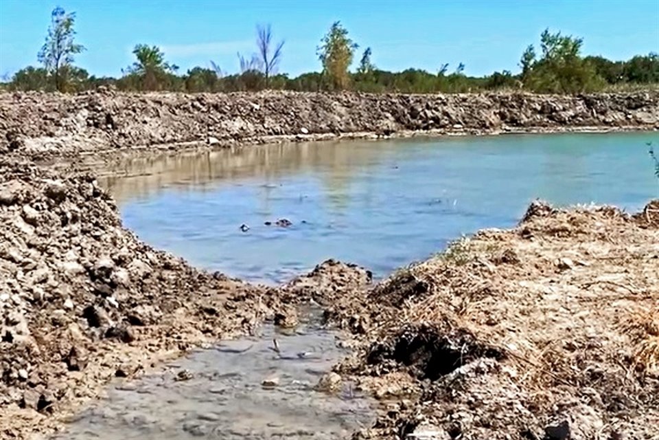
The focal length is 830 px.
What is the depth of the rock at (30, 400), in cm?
608.2
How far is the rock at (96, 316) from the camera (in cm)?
756.2
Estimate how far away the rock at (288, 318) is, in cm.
825.8
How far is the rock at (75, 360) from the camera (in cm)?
675.8
